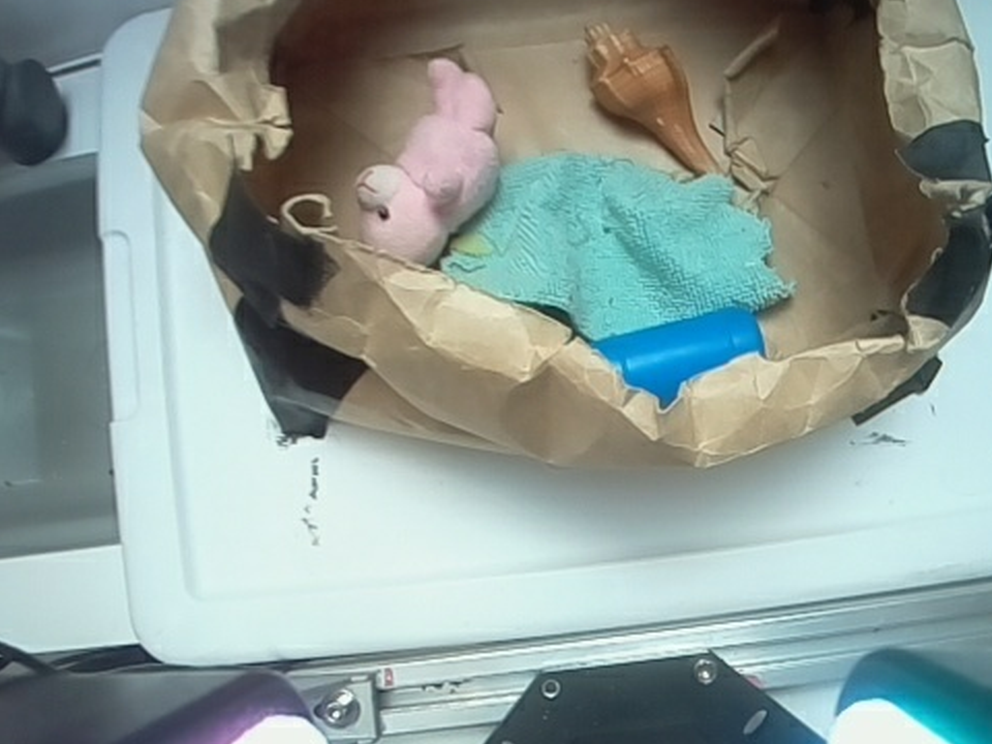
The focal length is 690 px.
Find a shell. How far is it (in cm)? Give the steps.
Location: (645, 89)
Edges: (608, 115), (690, 87)
Span in the image = sqrt((690 - 608)^2 + (115 - 87)^2) = 87 px
Physical span: about 3.7 cm
Depth = focal length * physical span / span in the image = 690 * 3.7 / 87 = 29.3 cm
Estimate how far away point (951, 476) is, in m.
0.291
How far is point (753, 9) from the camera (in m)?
0.291
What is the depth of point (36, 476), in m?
0.309
